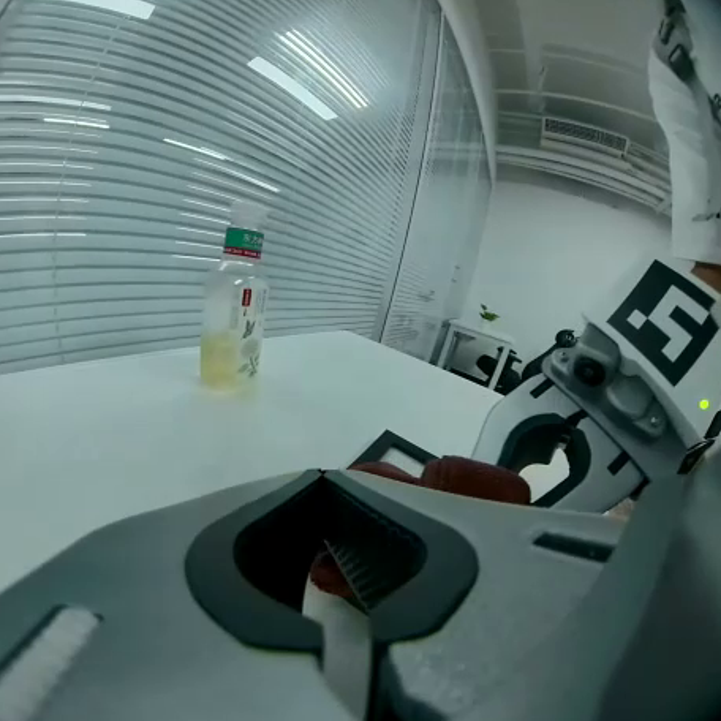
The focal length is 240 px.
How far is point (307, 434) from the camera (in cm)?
22.4
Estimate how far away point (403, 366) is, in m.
0.497
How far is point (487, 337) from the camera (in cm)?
165.2
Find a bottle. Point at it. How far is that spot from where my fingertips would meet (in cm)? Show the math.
Where the fingertips would meet: at (344, 467), depth: about 11.0 cm
Bottle: at (237, 285), depth: about 22.5 cm
Ahead = object depth - fingertip depth = 22.5 - 11.0 = 11.5 cm
Right of the fingertips: about -9.8 cm
Down from the fingertips: about -12.6 cm
Distance = sqrt(ahead^2 + right^2 + down^2) = sqrt(11.5^2 + (-9.8)^2 + (-12.6)^2) = 19.7 cm
